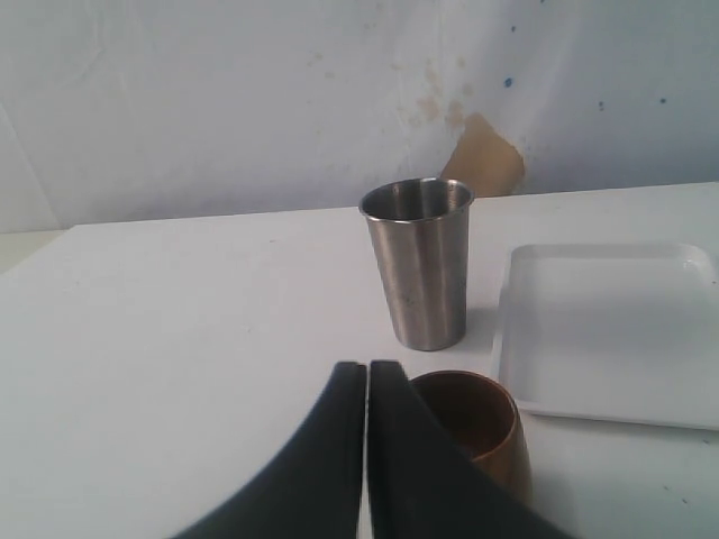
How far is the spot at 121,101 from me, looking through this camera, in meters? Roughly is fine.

Its depth is about 0.77 meters.

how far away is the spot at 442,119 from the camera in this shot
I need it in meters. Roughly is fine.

Estimated at 0.73 meters.

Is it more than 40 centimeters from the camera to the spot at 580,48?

yep

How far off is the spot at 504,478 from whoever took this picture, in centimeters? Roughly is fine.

Approximately 24 centimeters.

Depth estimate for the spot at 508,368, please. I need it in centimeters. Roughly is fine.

Looks like 40 centimeters.

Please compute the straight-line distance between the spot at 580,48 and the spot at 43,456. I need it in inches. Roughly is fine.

I get 27 inches.

